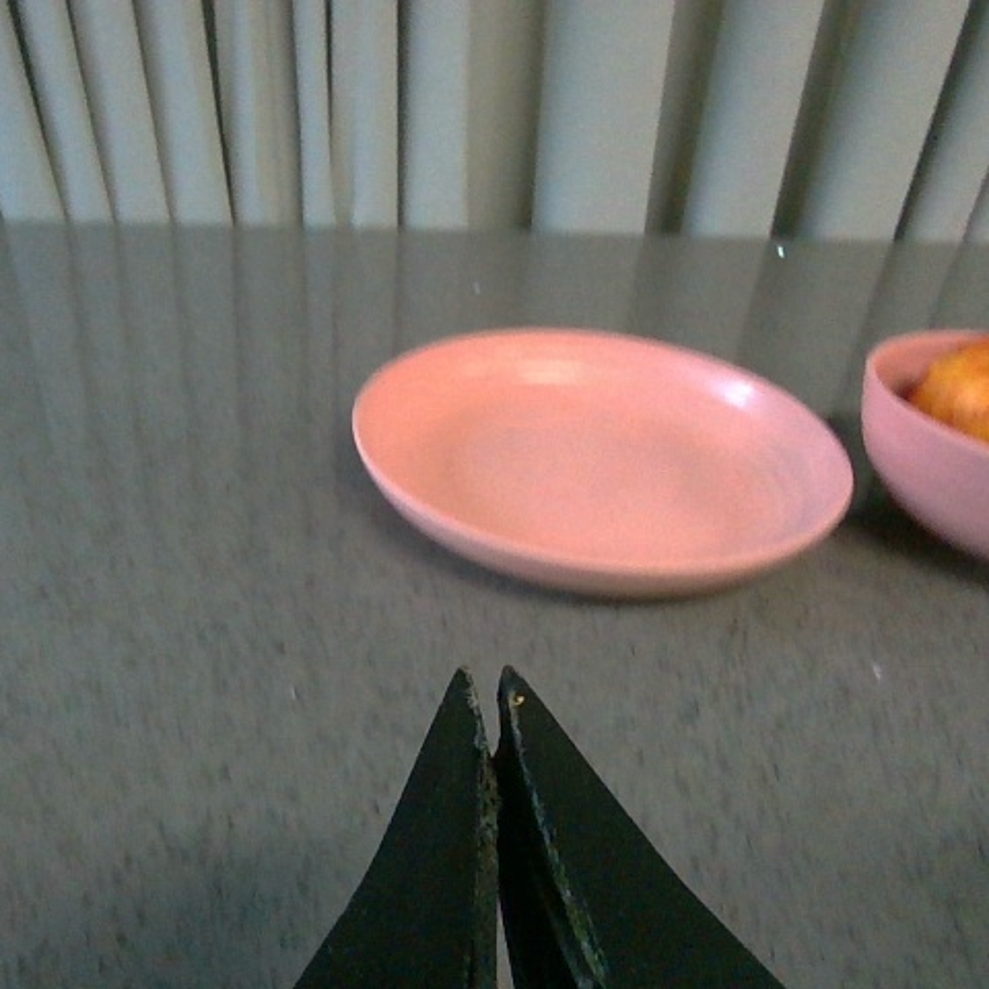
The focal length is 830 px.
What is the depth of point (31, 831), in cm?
19.7
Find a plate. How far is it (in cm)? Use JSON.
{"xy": [590, 462], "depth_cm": 34.8}
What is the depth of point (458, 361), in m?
0.39
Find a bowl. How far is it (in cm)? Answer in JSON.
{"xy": [983, 495], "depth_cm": 26.2}
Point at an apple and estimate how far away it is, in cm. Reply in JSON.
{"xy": [987, 390], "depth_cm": 29.1}
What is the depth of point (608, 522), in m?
0.31
